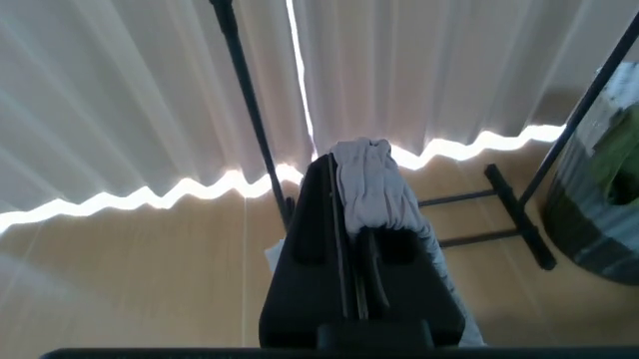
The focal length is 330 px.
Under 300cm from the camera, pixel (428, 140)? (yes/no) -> Yes
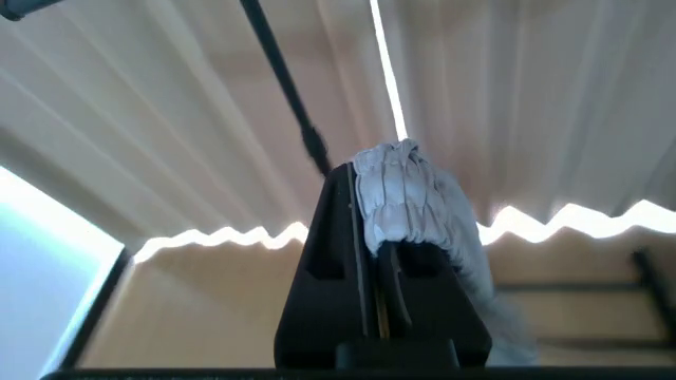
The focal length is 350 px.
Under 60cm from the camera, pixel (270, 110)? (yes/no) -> No
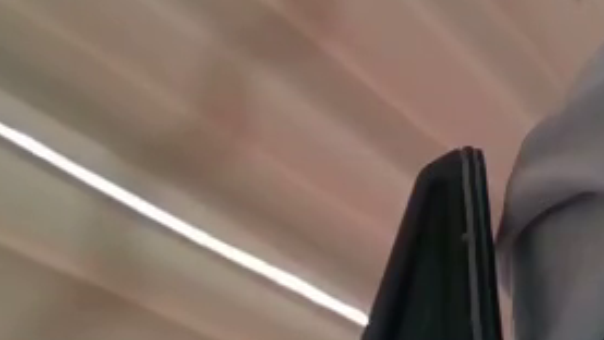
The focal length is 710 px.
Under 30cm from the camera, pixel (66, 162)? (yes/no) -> No
